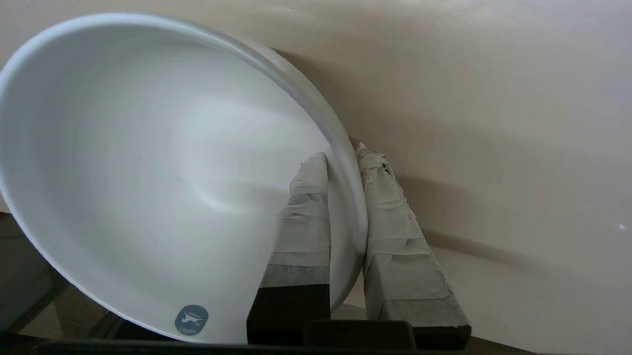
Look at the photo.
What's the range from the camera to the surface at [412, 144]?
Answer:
16.0 centimetres
